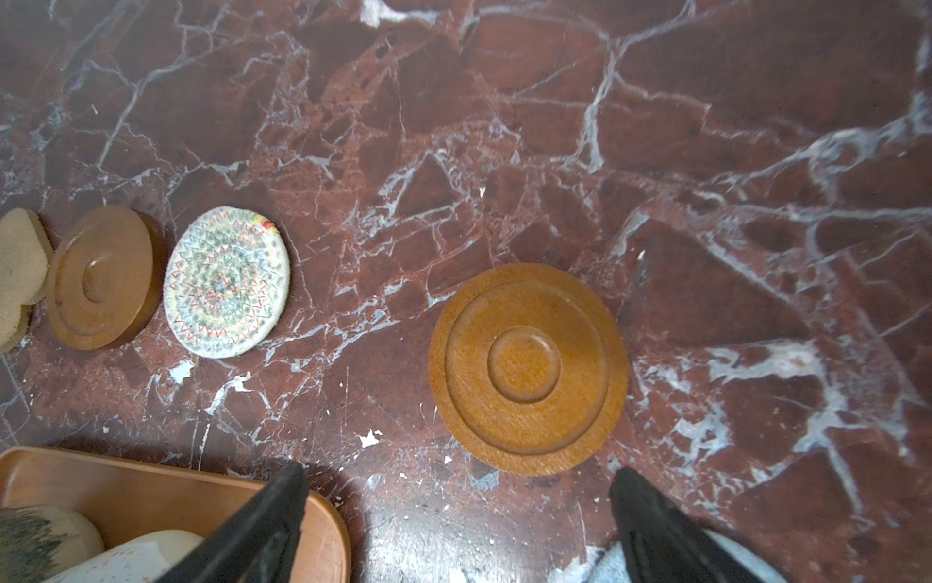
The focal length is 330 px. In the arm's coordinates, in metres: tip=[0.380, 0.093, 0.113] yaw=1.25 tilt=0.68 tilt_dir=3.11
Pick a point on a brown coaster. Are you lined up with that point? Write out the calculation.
Brown coaster: pixel (529, 355)
Spot straight below the gripper: (488, 418)
Offset right in the image ≈ 0.024 m
Offset up in the image ≈ 0.032 m
Image right, in the arm's axes = (cos(yaw), sin(yaw)) = (cos(1.25), sin(1.25)) = (0.315, 0.949)
Image up, in the arm's axes = (-sin(yaw), cos(yaw)) = (-0.949, 0.315)
Move = offset right × image right + offset up × image up = 0.024 × (0.315, 0.949) + 0.032 × (-0.949, 0.315) = (-0.023, 0.033) m
Goal = tip + move = (0.380, 0.093) + (-0.023, 0.033) = (0.357, 0.126) m
Distance to move = √((-0.023)² + 0.033²) = 0.040 m
Lined up (within 0.02 m)? 0.040 ≥ 0.02, so no
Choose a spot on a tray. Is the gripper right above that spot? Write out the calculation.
Tray: pixel (134, 499)
Spot straight below the gripper: (488, 418)
Offset right in the image ≈ -0.256 m
Offset up in the image ≈ -0.060 m
Image right, in the arm's axes = (cos(yaw), sin(yaw)) = (cos(1.25), sin(1.25)) = (0.315, 0.949)
Image up, in the arm's axes = (-sin(yaw), cos(yaw)) = (-0.949, 0.315)
Move = offset right × image right + offset up × image up = -0.256 × (0.315, 0.949) + (-0.060) × (-0.949, 0.315) = (-0.024, -0.262) m
Goal = tip + move = (0.380, 0.093) + (-0.024, -0.262) = (0.356, -0.169) m
Distance to move = √((-0.024)² + (-0.262)²) = 0.263 m
Lined up (within 0.02 m)? 0.263 ≥ 0.02, so no
